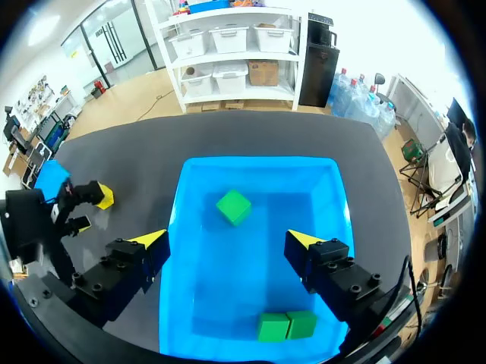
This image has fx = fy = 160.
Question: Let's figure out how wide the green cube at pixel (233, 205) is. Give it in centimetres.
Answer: 3.5 centimetres, roughly.

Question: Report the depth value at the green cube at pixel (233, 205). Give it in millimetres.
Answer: Estimated at 183 millimetres.

